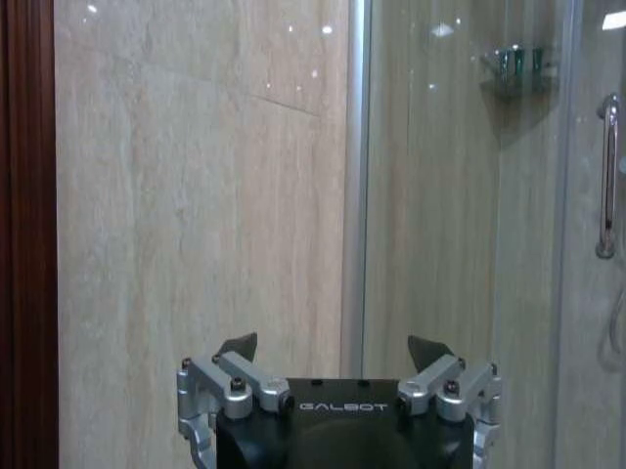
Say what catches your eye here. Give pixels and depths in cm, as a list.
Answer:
- beige wall (196, 195): 47.8 cm

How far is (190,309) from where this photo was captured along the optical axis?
47.9cm

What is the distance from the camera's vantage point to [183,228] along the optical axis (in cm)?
47.0

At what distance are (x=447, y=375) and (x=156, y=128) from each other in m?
0.446

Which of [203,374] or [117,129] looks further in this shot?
[117,129]

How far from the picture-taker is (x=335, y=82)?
619 millimetres

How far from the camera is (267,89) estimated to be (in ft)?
1.767

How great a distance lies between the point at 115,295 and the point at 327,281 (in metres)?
0.350

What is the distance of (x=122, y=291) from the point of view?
0.428 metres

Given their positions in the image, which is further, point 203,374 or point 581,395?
point 581,395

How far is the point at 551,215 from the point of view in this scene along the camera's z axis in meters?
0.416

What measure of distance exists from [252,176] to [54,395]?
1.096 ft

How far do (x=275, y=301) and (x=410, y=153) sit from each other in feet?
1.021

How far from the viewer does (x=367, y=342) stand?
0.633m

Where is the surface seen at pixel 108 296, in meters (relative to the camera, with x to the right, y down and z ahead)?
(-0.273, 0.056, 0.419)

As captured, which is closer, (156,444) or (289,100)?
(156,444)

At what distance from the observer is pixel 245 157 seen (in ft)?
1.709

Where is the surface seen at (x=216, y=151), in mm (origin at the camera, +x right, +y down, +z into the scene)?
(-154, -101, 493)
